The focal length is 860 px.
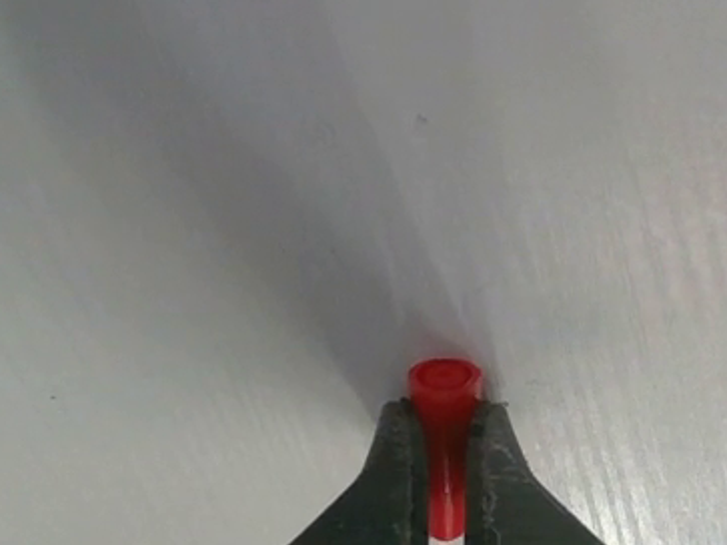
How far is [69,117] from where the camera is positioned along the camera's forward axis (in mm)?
128

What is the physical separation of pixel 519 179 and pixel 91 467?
0.305 feet

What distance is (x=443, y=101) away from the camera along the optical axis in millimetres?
121

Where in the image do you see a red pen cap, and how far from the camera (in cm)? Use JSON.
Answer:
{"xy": [443, 385], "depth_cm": 13.6}

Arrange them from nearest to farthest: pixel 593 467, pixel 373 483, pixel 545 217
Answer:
pixel 373 483 < pixel 545 217 < pixel 593 467

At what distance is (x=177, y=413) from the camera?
151mm

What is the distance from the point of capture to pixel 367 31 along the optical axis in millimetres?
118

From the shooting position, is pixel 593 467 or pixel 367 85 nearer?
pixel 367 85

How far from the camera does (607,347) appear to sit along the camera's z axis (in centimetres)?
13.7

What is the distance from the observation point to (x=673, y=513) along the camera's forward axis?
0.151 m

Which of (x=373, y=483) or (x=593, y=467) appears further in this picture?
(x=593, y=467)

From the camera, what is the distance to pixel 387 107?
0.402 feet

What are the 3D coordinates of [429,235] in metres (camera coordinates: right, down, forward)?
(0.010, -0.006, 0.131)

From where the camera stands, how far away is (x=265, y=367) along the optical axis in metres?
0.145

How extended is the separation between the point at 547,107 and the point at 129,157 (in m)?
0.061

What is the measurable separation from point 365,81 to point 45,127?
0.047 meters

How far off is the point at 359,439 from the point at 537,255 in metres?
0.046

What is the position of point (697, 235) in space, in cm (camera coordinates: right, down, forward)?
(5.1, -0.6, 12.6)
